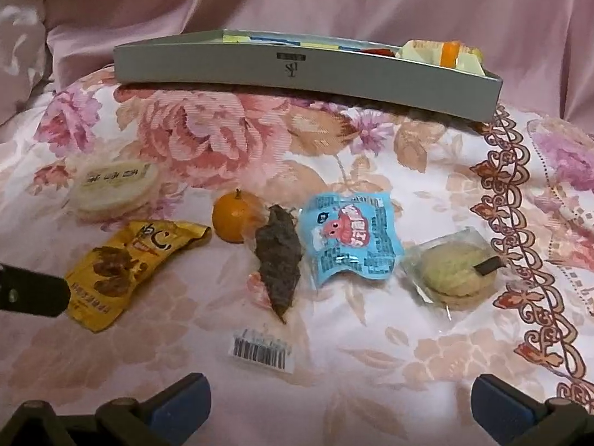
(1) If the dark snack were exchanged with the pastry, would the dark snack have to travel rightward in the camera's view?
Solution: yes
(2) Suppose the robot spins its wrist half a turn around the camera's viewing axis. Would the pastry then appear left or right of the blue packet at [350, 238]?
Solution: left
